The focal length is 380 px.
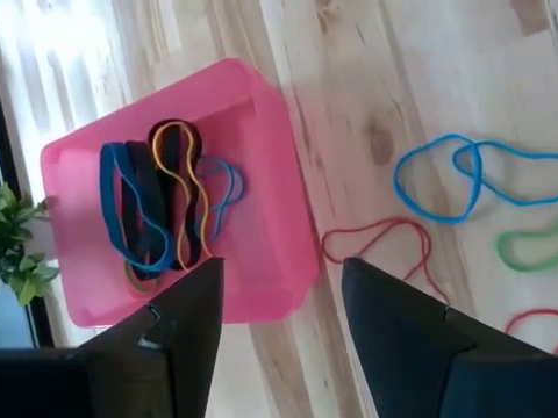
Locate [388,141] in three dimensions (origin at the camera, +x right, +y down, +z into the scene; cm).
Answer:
(8.0, -5.0, 28.1)

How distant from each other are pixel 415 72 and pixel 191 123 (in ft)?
0.621

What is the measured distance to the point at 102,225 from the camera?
41.1cm

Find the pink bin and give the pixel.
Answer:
(265,152)

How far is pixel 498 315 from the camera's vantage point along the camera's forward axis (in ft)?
0.846

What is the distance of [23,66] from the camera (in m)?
0.469

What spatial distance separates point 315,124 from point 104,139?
0.705 ft

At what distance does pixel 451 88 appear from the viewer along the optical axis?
26.1 cm

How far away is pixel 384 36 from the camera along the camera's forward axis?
27.7cm

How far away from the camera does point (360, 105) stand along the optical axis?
0.288m

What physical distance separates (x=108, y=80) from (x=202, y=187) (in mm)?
177

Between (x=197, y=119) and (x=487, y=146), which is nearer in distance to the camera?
(x=487, y=146)

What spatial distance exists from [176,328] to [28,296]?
0.381 m

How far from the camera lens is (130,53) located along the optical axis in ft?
1.264

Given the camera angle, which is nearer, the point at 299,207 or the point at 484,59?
the point at 484,59

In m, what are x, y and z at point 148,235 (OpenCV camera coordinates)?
(-0.127, 0.025, 0.357)

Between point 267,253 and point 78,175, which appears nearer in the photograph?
point 267,253

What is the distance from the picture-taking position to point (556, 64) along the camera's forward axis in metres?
0.236
